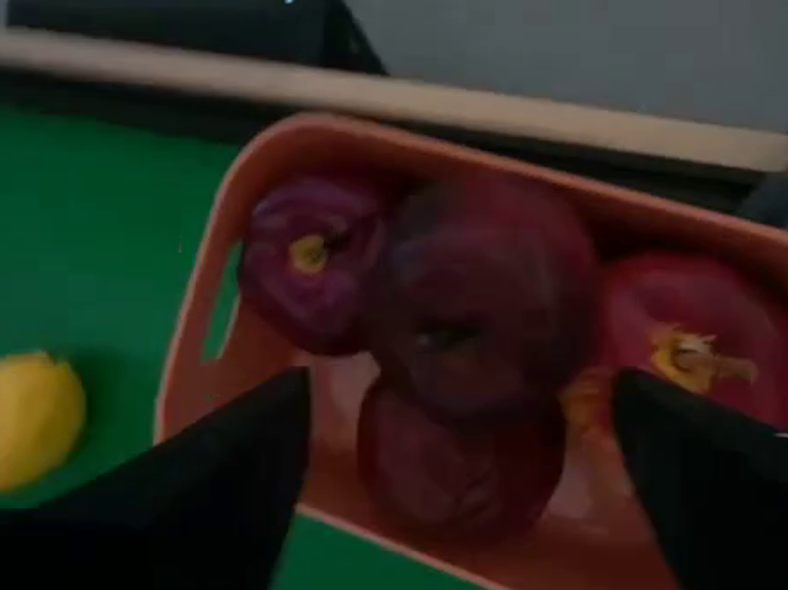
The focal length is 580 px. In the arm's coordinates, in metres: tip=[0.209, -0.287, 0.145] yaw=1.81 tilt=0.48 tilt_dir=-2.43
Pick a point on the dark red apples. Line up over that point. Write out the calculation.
Dark red apples: at (472, 315)
Going straight down, the gripper lands at: (495, 372)
Offset right in the picture: about -0.007 m
Offset up in the picture: about 0.015 m
Picture right, in the arm's axes = (cos(yaw), sin(yaw)) = (cos(1.81), sin(1.81)) = (-0.237, 0.972)
Picture up, in the arm's axes = (-sin(yaw), cos(yaw)) = (-0.972, -0.237)
Move = offset right * picture right + offset up * picture up = -0.007 * (-0.237, 0.972) + 0.015 * (-0.972, -0.237) = (-0.013, -0.010) m
Goal = tip + move = (0.209, -0.287) + (-0.013, -0.010) = (0.196, -0.297) m
Length of the move = sqrt((-0.013)^2 + (-0.010)^2) = 0.016 m
Lined up already (within 0.02 m)? 0.016 < 0.02, so yes
